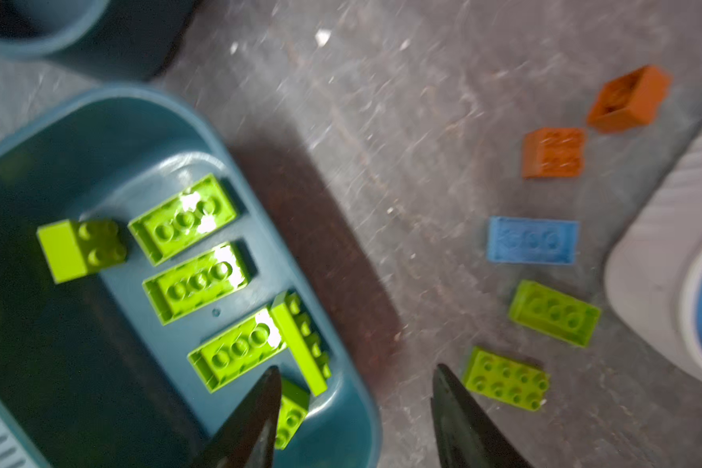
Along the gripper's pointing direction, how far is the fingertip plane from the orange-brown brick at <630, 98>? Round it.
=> Approx. 5 in.
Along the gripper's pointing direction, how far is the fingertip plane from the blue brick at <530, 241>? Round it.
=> Approx. 5 in.
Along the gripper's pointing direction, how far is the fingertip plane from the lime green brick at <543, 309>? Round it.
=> Approx. 4 in.
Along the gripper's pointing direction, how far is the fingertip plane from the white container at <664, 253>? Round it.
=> Approx. 3 in.
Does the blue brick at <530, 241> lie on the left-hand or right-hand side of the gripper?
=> right
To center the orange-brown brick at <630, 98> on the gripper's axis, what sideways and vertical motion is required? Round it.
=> It's 8 in right and 3 in up.
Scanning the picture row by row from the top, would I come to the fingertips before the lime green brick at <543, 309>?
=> No.
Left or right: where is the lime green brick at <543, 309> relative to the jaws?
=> Right, as far as I can tell.
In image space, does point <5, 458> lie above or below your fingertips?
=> In the 2D image, point <5, 458> is below the fingertips.
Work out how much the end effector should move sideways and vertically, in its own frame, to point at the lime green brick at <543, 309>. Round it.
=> Go 6 in right and 2 in down.
